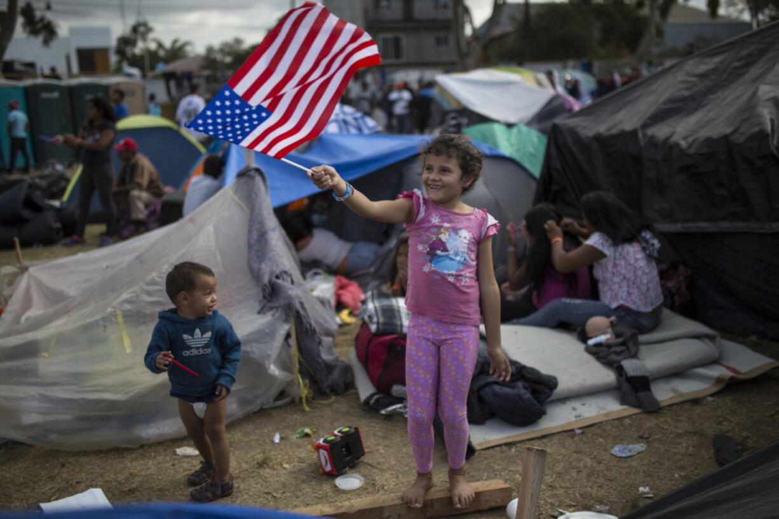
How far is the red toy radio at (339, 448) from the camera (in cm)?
326.4
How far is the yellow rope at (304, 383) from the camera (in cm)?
412.7
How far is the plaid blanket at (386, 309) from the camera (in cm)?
419.5
